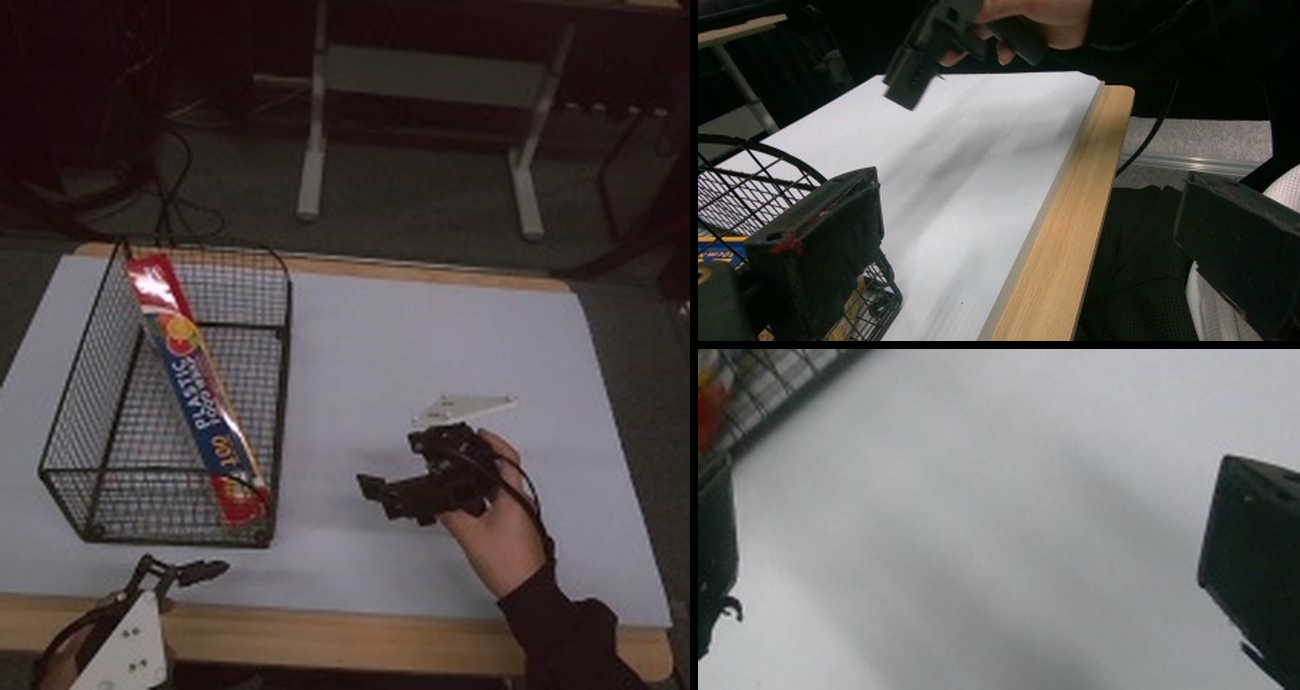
What's the distance from my viewpoint to the surface at <927, 614>? Answer in a sentence. The distance from the camera to the surface at <927, 614> comes out to 199 millimeters.
So is the surface at <710, 487> further from the camera than 110 millimeters, would you say? No
How far is the surface at <1023, 597> away from the surface at <705, 386>? Answer in a sentence. Taking depth into account, the surface at <1023, 597> and the surface at <705, 386> are 132 millimeters apart.
Could you estimate how far the surface at <1023, 597> is from the camera? Answer in a sentence. Relative to the camera, the surface at <1023, 597> sits at a depth of 201 millimeters.
What's the depth of the surface at <1067, 463> in this frame? Answer in a sentence. Looking through the camera, the surface at <1067, 463> is about 219 millimeters away.
Looking at this photo, what's the depth of the surface at <1076, 633>? Tell me briefly. The surface at <1076, 633> is at a depth of 197 millimeters.
